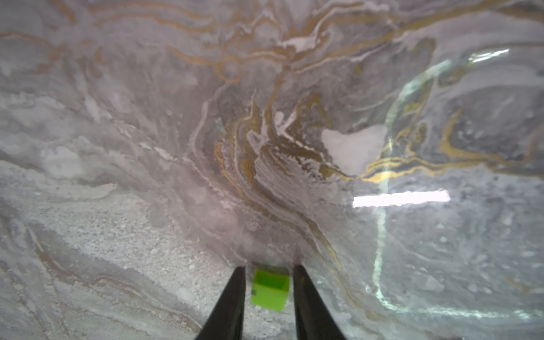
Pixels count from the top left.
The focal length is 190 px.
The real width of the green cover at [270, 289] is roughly 1.8cm.
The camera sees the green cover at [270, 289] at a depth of 9.4cm.
